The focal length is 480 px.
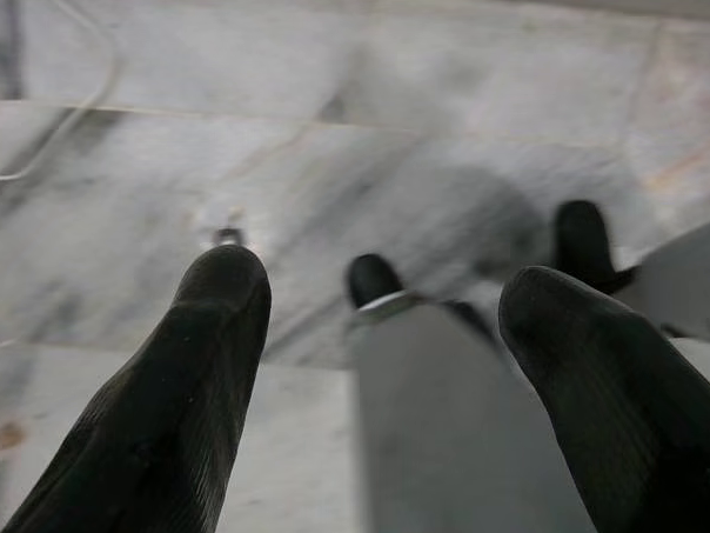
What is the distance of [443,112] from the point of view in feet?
1.945

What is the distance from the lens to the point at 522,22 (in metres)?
0.572

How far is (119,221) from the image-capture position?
609 millimetres

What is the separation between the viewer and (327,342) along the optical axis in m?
0.619

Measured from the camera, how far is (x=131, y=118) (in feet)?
1.933

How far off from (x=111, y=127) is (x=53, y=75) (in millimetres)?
89

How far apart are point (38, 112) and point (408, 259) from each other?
49.2cm

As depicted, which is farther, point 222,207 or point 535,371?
point 222,207

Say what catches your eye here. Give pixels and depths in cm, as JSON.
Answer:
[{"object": "floor", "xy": [337, 120], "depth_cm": 59.8}]

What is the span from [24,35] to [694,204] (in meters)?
0.845

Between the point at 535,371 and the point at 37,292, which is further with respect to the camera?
the point at 37,292

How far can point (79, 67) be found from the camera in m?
0.579

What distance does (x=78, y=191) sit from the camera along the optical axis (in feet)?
1.982

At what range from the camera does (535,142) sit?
592 mm

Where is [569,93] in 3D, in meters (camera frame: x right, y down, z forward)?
(0.265, -0.214, 0.582)

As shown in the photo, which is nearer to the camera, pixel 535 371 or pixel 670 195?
pixel 535 371

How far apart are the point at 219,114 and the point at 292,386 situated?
35.5cm

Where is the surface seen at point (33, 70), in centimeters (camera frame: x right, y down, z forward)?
(-38.9, -23.8, 58.1)
